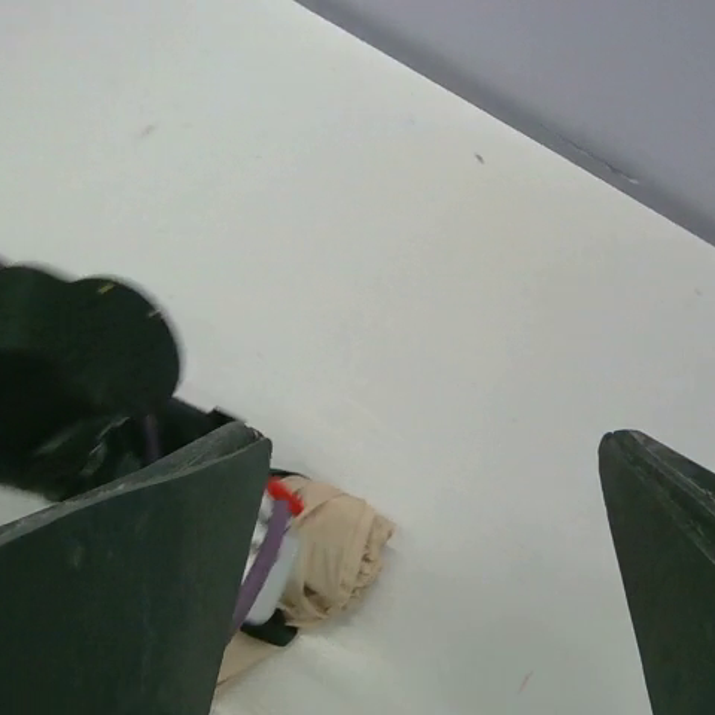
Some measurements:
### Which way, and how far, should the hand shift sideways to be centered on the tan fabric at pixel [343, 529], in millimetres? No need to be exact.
62 mm to the left.

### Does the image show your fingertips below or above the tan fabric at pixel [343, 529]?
Above.

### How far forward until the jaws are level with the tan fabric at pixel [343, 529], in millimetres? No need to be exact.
98 mm.

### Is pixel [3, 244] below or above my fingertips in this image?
Above.

